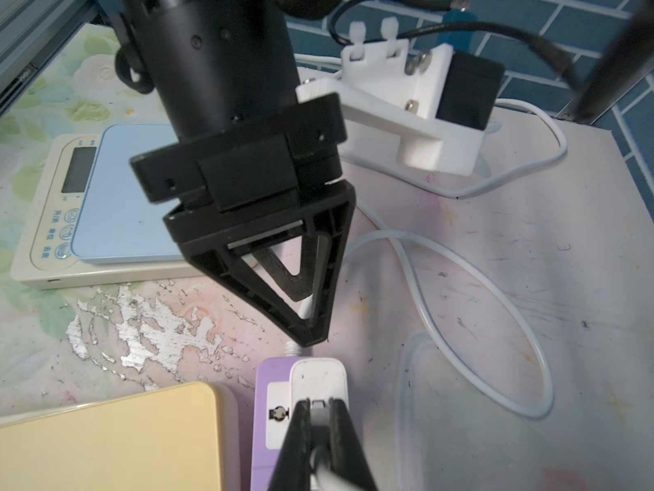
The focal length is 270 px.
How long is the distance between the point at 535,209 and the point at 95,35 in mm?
572

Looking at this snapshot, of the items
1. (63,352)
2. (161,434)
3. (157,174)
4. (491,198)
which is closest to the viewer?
(157,174)

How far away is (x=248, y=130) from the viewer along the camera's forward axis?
0.085 meters

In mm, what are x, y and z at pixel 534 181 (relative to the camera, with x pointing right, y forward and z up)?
(252, 353, 72)

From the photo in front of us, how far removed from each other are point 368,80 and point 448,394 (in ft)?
0.716

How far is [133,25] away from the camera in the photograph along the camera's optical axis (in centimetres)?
9.3

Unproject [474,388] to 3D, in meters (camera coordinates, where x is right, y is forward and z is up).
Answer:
(0.119, 0.228, -0.109)

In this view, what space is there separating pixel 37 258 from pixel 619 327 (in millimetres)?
510

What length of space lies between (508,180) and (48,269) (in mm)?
459

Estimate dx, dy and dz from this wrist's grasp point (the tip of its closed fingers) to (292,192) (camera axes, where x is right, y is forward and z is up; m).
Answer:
(-0.008, 0.002, 0.071)

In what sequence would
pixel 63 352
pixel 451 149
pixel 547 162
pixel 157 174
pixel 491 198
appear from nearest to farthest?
pixel 157 174 → pixel 451 149 → pixel 63 352 → pixel 491 198 → pixel 547 162

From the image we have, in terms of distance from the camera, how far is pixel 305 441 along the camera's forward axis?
0.073 metres

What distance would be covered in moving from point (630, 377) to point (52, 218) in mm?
511

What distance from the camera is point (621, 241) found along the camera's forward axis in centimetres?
33.2

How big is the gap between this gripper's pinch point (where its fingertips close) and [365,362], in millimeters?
138

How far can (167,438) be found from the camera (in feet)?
0.488

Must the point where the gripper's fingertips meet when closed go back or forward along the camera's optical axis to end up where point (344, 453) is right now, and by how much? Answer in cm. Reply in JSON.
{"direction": "back", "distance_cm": 2.4}

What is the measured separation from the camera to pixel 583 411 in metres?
0.235

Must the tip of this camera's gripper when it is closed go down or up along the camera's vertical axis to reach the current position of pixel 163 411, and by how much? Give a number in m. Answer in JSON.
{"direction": "down", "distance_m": 0.037}

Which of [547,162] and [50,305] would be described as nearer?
[50,305]

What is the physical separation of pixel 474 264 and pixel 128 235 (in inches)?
12.16

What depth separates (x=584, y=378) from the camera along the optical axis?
249 millimetres

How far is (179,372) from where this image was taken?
0.194 m

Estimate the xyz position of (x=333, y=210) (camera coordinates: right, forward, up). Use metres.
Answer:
(0.002, 0.108, 0.012)

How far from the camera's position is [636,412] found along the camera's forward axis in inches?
9.59

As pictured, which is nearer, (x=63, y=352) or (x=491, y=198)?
(x=63, y=352)
